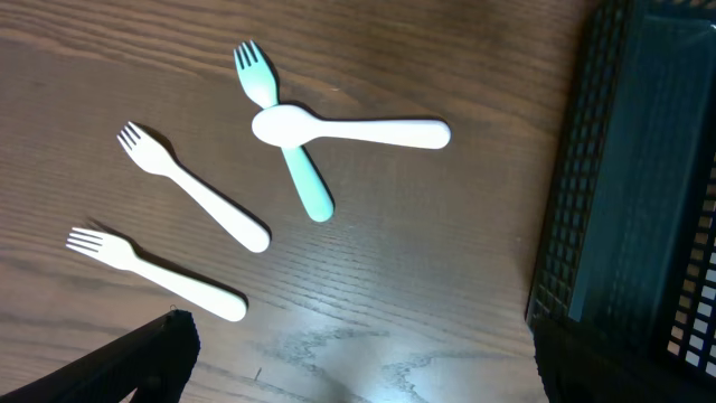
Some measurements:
<question>After turning the picture upside down, would the white fork near (150, 156) end up nearer the top edge than the teal fork near (257, 78)?</question>
<answer>Yes</answer>
<question>For the longest reach from an image edge to the white fork near (150, 156), should the arm enter from the right or left edge?</question>
<answer>Right</answer>
<question>Which of right or left would make the claim 'the white fork near (150, 156) isn't on the gripper's ___' a lie, judging by the camera view?</question>
<answer>Left</answer>
